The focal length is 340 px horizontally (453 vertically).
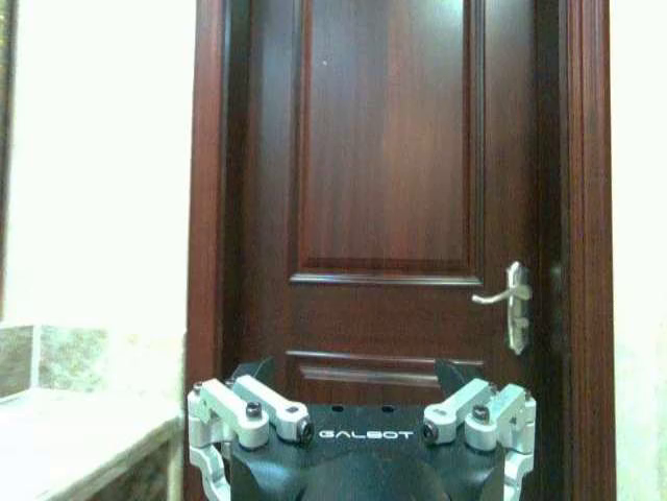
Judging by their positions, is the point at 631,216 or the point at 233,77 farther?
the point at 233,77

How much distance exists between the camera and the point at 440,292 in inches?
29.26

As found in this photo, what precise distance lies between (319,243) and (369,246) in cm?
11.5

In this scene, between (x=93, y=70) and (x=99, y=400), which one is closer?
(x=99, y=400)

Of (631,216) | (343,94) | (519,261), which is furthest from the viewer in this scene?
(343,94)

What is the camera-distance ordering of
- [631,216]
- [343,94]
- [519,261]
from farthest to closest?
[343,94]
[519,261]
[631,216]

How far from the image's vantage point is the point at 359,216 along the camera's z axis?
2.536 ft

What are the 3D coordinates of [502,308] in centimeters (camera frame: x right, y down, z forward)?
(35.5, 8.7, 72.4)

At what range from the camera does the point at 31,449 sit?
521 mm

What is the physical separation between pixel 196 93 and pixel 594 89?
0.775m

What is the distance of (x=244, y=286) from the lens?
0.795 m

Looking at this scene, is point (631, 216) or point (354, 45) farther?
point (354, 45)

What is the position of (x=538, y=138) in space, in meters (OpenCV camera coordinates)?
(0.436, -0.190, 0.731)

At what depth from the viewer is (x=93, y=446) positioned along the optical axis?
0.541 metres

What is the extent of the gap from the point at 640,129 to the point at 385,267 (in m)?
0.508

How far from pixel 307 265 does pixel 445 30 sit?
51.1cm

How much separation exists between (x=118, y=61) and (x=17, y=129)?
25.4 centimetres

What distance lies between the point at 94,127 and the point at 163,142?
0.180m

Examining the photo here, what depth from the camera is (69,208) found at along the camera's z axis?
2.645 ft

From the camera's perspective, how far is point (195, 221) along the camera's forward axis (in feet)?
2.285

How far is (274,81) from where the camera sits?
807mm

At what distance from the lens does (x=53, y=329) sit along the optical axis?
2.482 ft

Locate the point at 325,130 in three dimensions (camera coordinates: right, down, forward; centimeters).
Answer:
(-2.9, -21.7, 79.1)
